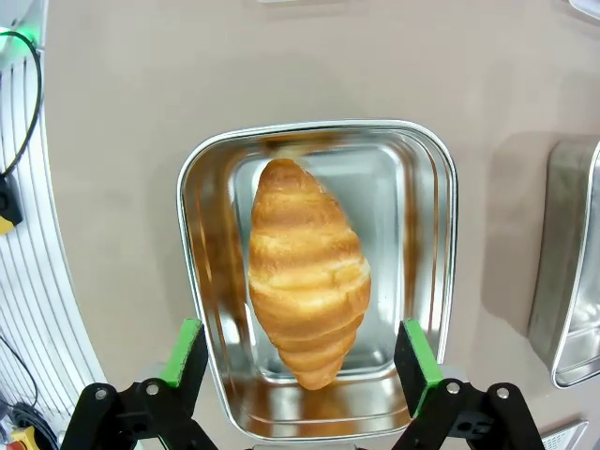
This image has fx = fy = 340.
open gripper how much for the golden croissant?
Maybe 0.066 meters.
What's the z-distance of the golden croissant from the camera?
0.167 meters from the camera.
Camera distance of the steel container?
Looks like 0.155 meters.
